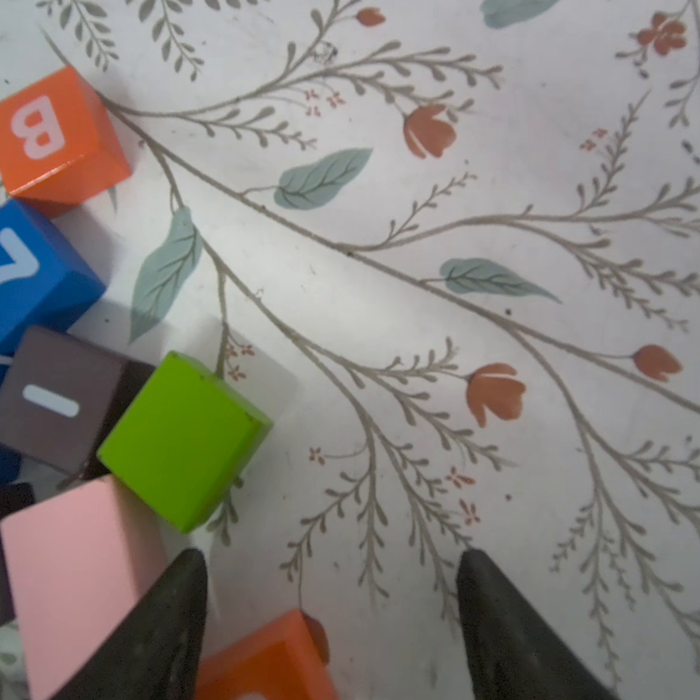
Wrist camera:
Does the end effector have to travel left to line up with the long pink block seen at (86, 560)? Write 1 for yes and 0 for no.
1
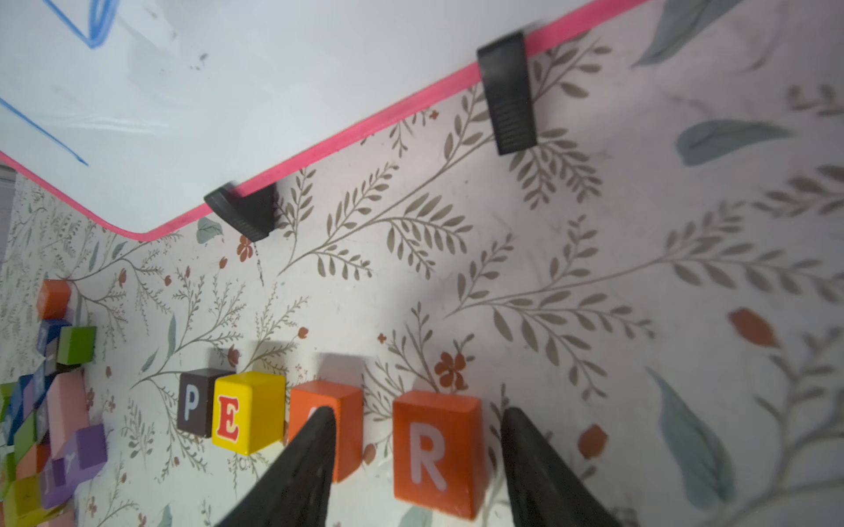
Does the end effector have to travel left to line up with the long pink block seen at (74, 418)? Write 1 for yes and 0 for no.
1
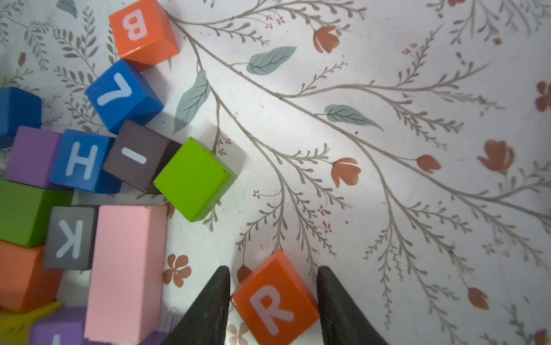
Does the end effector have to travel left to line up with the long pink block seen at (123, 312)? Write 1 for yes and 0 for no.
1
